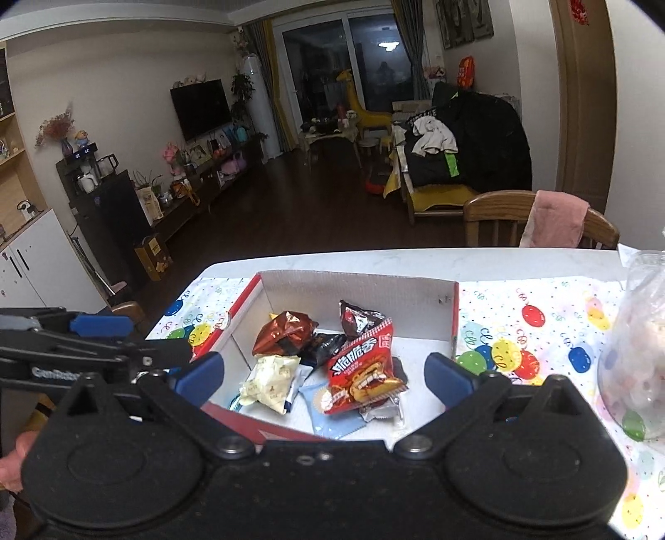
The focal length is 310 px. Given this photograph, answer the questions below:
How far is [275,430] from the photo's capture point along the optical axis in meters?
0.260

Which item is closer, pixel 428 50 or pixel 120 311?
pixel 120 311

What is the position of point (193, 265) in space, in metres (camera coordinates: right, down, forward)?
(-1.041, -0.144, 2.272)

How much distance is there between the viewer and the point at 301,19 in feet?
11.043

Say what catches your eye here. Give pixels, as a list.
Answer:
- box (451, 316)

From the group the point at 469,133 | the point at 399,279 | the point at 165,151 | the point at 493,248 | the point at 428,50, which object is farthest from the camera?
the point at 428,50

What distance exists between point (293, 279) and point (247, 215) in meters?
2.569

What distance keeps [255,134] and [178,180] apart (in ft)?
5.869

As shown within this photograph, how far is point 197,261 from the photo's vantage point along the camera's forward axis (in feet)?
7.613

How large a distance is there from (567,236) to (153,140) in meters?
3.369

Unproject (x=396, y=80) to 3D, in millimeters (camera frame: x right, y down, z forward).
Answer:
(1032, -2993, 3778)

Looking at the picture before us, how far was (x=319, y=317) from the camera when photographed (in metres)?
0.466

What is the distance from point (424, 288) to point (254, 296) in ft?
0.765

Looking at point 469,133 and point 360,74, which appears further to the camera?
point 360,74

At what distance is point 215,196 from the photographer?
3.199 m

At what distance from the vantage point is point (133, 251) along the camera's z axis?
6.883 feet

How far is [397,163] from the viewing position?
6.294 feet

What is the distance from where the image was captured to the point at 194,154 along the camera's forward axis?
3.196m
